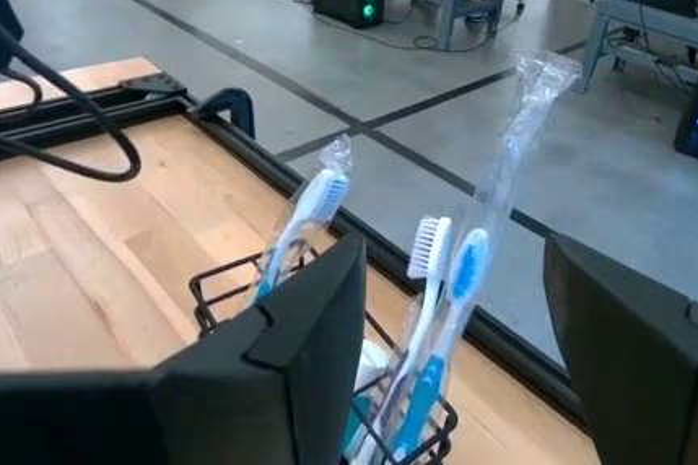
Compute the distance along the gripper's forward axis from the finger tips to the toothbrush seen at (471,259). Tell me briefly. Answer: Around 10.1 cm to go.
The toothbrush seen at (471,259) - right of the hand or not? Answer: Yep.
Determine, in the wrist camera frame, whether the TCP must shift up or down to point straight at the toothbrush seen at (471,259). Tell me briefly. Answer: In the picture, down.
